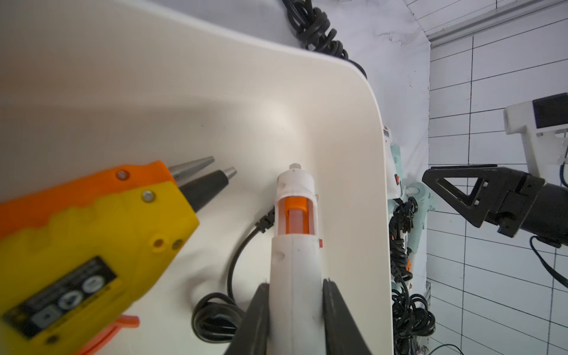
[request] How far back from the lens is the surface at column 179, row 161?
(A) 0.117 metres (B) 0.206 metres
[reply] A
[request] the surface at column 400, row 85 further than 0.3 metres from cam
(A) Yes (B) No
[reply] A
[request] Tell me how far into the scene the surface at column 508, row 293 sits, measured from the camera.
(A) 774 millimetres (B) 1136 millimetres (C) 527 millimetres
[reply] C
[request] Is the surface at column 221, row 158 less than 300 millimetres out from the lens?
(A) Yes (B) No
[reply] A
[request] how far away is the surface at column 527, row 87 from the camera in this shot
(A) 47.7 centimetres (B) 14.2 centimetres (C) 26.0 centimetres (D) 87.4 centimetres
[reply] A
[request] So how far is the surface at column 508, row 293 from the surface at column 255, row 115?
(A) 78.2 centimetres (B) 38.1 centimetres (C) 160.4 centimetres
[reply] A
